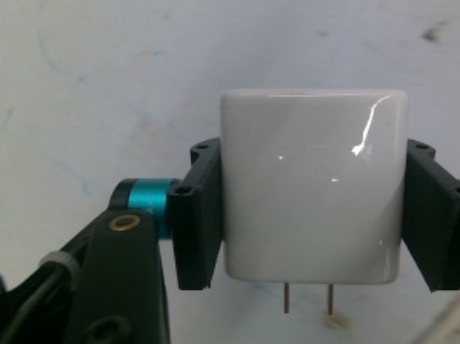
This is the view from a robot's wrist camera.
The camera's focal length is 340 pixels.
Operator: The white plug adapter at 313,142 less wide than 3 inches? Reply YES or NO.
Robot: YES
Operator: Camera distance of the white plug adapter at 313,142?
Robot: 3.4 inches
